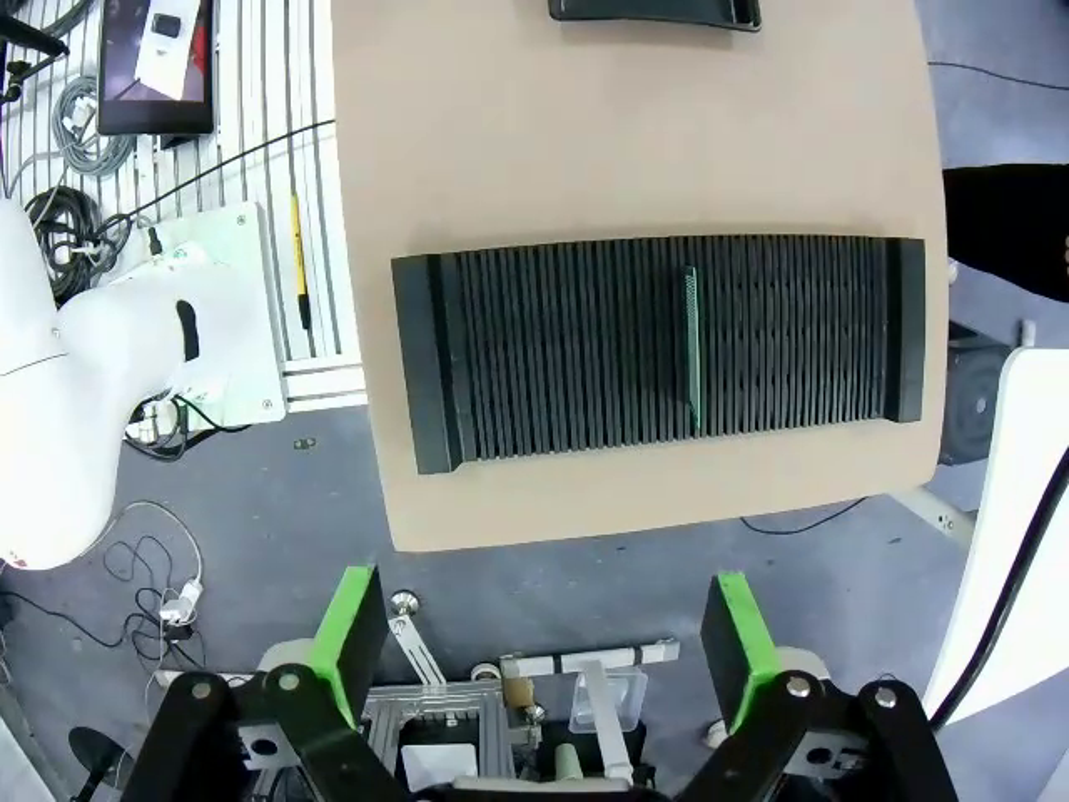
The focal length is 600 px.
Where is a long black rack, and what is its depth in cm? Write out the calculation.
Pixel: (552, 351)
Edges: (656, 237), (678, 440)
Span in the image = sqrt((678 - 656)^2 + (440 - 237)^2) = 204 px
Physical span ≈ 17.9 cm
Depth = focal length * physical span / span in the image = 600 * 17.9 / 204 = 52.6 cm
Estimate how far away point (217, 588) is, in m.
1.537
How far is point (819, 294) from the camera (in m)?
0.494
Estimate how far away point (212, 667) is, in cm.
161.1
